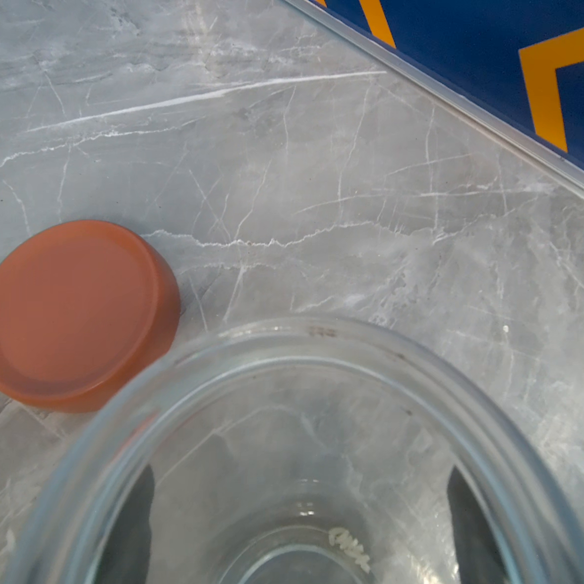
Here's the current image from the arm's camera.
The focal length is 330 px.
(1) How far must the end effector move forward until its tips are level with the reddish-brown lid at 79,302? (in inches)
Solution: 2.7 inches
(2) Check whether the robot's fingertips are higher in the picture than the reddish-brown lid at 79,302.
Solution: no
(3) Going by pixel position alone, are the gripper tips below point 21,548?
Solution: no
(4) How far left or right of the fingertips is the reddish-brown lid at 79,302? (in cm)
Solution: left 10.2 centimetres
